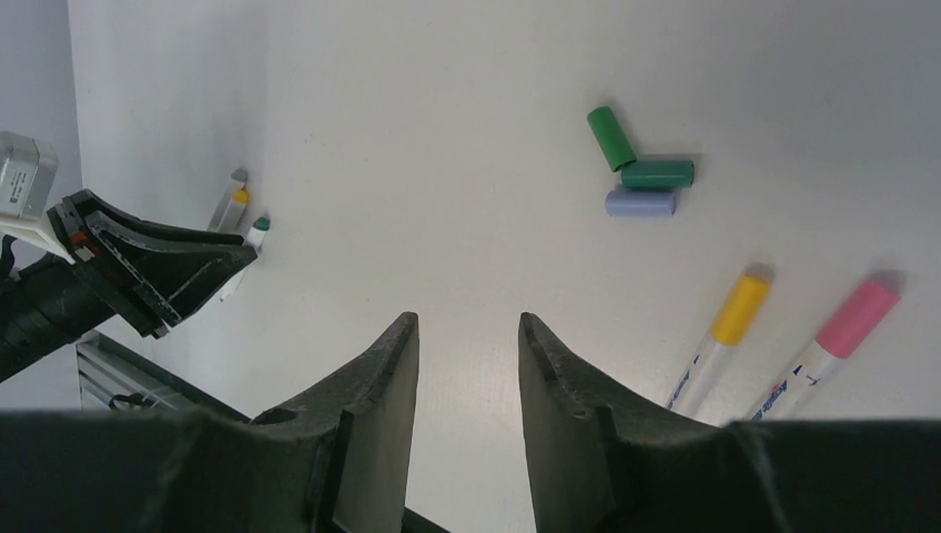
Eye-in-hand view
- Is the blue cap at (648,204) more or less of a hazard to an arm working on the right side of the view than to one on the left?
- more
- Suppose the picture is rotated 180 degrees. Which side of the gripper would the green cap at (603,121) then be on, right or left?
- left
